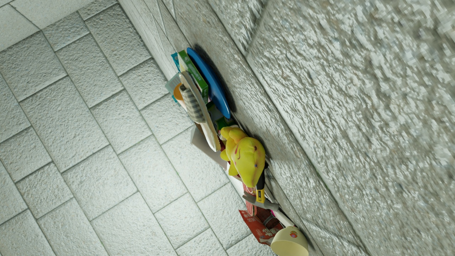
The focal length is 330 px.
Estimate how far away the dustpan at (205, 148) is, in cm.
145.0
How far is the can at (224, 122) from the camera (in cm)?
101.4
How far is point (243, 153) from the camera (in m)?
0.843
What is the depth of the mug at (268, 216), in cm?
131.3
